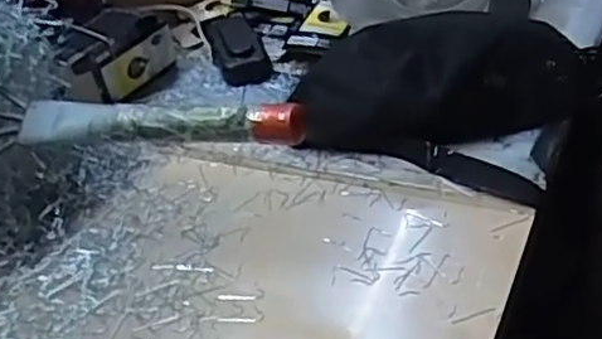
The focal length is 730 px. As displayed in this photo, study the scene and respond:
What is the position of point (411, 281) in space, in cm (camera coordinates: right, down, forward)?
(7.9, 8.0, 51.0)

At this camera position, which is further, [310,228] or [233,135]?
[233,135]

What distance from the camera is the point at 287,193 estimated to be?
23.65 inches

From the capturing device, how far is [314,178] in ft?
2.005

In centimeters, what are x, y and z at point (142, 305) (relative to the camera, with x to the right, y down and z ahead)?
(-10.8, 9.6, 53.8)

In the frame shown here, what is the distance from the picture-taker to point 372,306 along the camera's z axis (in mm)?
502

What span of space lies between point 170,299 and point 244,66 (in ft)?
0.940

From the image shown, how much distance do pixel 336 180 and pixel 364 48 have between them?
120 mm

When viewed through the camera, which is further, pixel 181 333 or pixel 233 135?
pixel 233 135

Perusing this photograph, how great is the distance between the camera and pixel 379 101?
0.606 metres

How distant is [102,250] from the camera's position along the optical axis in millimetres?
591

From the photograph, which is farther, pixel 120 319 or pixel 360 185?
pixel 360 185

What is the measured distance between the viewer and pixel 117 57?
2.369ft

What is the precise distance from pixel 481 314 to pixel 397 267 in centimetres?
7.3

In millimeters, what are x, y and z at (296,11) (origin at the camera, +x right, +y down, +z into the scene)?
(-2, -177, 829)

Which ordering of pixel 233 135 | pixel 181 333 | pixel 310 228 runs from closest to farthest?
pixel 181 333 → pixel 310 228 → pixel 233 135

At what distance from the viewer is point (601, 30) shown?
2.386 feet

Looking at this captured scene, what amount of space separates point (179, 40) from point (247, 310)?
41.6 centimetres

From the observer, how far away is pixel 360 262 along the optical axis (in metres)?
0.533

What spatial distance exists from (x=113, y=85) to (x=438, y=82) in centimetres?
32.2

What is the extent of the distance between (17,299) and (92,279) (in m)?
0.051

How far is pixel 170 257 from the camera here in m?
0.566

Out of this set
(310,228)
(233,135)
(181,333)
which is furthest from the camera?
(233,135)
